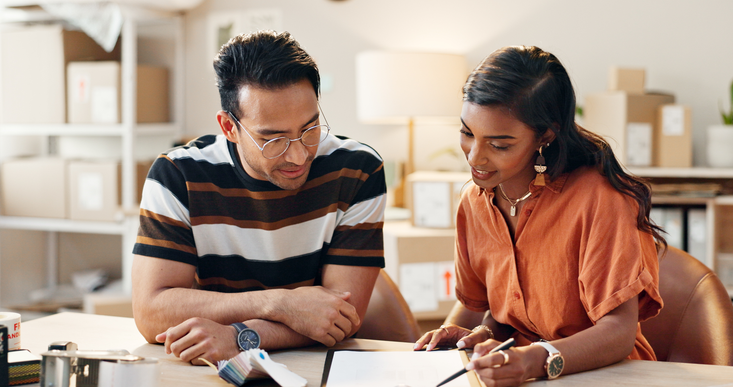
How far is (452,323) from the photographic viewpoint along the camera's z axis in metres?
1.34

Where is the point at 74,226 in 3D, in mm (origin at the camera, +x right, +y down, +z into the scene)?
(-1507, 168, 3162)

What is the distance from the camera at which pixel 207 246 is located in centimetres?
134

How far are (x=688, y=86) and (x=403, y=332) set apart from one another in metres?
2.14

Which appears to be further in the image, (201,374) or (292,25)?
(292,25)

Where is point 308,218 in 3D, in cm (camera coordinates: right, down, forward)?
(-13, 6, 137)

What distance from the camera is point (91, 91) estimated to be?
10.3ft

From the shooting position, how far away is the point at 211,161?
1.37 meters

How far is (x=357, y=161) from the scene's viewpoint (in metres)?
1.42

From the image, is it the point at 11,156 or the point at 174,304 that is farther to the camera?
the point at 11,156

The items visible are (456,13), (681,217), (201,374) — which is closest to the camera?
(201,374)

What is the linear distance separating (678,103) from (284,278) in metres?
2.26

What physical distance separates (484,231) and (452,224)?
55.7 inches

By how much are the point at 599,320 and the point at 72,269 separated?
3394mm

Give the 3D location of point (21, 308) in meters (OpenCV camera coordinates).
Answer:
(-1.87, 0.62, 3.31)

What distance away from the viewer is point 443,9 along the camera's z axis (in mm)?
3181

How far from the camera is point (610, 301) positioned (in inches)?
42.0

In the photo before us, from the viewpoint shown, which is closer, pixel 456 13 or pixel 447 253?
pixel 447 253

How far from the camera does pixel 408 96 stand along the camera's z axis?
2786 mm

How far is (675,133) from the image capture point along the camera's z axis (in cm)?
260

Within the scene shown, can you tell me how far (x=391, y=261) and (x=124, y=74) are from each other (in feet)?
5.47

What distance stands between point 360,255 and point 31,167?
2564 millimetres

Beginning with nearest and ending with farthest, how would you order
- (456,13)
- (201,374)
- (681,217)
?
(201,374)
(681,217)
(456,13)
